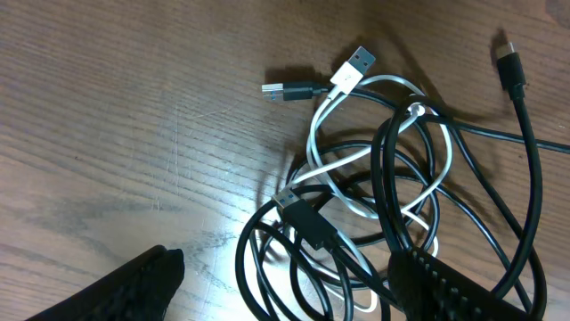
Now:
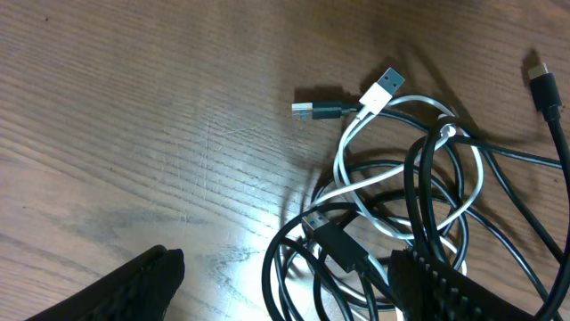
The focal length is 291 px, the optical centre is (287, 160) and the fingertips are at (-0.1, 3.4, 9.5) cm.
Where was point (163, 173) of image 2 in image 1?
[132, 160]
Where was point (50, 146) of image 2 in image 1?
[6, 135]
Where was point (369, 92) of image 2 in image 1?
[339, 71]
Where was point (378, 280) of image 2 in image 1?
[350, 258]
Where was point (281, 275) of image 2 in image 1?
[259, 259]
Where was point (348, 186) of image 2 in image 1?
[321, 168]
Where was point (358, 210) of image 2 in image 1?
[332, 191]
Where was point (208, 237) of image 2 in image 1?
[183, 224]
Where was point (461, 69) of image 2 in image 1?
[431, 48]
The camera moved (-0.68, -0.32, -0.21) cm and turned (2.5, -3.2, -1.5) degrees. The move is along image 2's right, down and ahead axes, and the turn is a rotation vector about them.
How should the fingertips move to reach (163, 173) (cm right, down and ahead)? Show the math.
In image 1: (132, 160)
Lens distortion: small
Corrected for the turn = (132, 160) rotated by (-2.5, 3.2, 1.5) degrees = (152, 169)
Shift in x = 152 − 163 = -11 px
Pixels from centre = 152 − 287 = -135 px
Depth = (focal length × move right − pixels from centre × move ahead) ÷ shift = (291 × (-0.68) − (-135) × (-0.21)) ÷ (-11) = (-197.88 − 28.35) ÷ (-11) = -226.23 ÷ (-11) = 20.6 cm
Right of the camera = (x − centre x) × depth ÷ focal length = (163 − 287) × 20.6 ÷ 291 = -8.8 cm
Down from the camera = (y − centre y) × depth ÷ focal length = (173 − 160) × 20.6 ÷ 291 = 0.9 cm
Offset = (right, down, depth) − fingertips = (-8.8, 0.9, 20.6) − (-0.1, 3.4, 9.5) = (-8.7, -2.5, 11.1) cm
Would the fingertips close on that exact spot? no
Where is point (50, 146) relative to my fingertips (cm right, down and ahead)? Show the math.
In image 1: (6, 135)
Lens distortion: small
Corrected for the turn = (6, 135) rotated by (-2.5, 3.2, 1.5) degrees = (37, 142)
Shift in x = 37 − 50 = -13 px
Pixels from centre = 37 − 287 = -250 px
Depth = (focal length × move right − pixels from centre × move ahead) ÷ shift = (291 × (-0.68) − (-250) × (-0.21)) ÷ (-13) = (-197.88 − 52.5) ÷ (-13) = -250.38 ÷ (-13) = 19.3 cm
Right of the camera ≈ -16.0 cm
Down from the camera ≈ -1.0 cm
Offset = (right, down, depth) − fingertips = (-16.0, -1.0, 19.3) − (-0.1, 3.4, 9.5) = (-15.9, -4.4, 9.8) cm
Would the fingertips close on that exact spot? no
